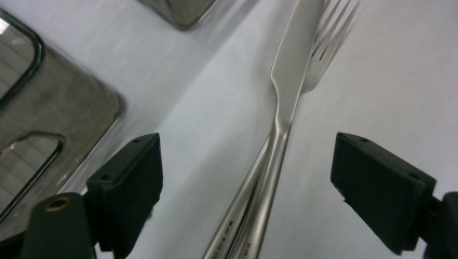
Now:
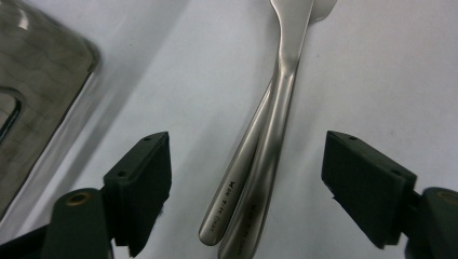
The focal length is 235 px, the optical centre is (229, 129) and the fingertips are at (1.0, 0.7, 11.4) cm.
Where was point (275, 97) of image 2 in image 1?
[271, 153]
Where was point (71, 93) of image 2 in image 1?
[97, 135]
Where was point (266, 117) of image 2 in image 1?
[263, 168]
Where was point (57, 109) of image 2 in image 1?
[84, 149]
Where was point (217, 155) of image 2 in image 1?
[219, 197]
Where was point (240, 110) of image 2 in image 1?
[241, 159]
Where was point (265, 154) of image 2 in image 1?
[263, 190]
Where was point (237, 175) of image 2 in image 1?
[236, 214]
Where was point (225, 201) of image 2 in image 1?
[224, 238]
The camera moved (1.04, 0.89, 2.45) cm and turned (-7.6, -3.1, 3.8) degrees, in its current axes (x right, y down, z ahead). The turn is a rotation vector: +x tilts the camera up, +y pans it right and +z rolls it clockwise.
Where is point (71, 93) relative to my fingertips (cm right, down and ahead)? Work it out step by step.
In image 1: (97, 135)
Lens distortion: small
With the camera's turn undone = (97, 135) rotated by (7.6, 3.1, -3.8) degrees = (113, 112)
Disparity in x = 113 - 71 = 42 px
Pixels from centre = 113 - 229 = -116 px
Depth = (focal length * move right - pixels from centre * move ahead) / disparity = (235 * 1.04 - (-116) * 2.45) / 42 = (244.4 - (-284.2)) / 42 = 528.6 / 42 = 12.6 cm
Right of the camera = (x - centre x) * depth / focal length = (71 - 229) * 12.6 / 235 = -8.5 cm
Down from the camera = (y - centre y) * depth / focal length = (93 - 129) * 12.6 / 235 = -1.9 cm
From the fingertips = (right, down, depth) - fingertips = (-8.5, -1.9, 12.6) - (1.0, 0.7, 11.4) = (-9.5, -2.6, 1.2) cm
Would the fingertips close on that exact spot? no
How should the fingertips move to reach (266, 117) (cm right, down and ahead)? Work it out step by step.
In image 1: (263, 168)
Lens distortion: small
With the camera's turn undone = (263, 168) rotated by (7.6, 3.1, -3.8) degrees = (277, 134)
Disparity in y = 134 - 117 = 17 px
Pixels from centre = 134 - 129 = 5 px
Depth = (focal length * move down - pixels from centre * move ahead) / disparity = (235 * 0.89 - 5 * 2.45) / 17 = (209.15 - 12.25) / 17 = 196.9 / 17 = 11.6 cm
Right of the camera = (x - centre x) * depth / focal length = (266 - 229) * 11.6 / 235 = 1.8 cm
Down from the camera = (y - centre y) * depth / focal length = (117 - 129) * 11.6 / 235 = -0.6 cm
From the fingertips = (right, down, depth) - fingertips = (1.8, -0.6, 11.6) - (1.0, 0.7, 11.4) = (0.8, -1.3, 0.2) cm
Would the fingertips close on that exact spot? maybe
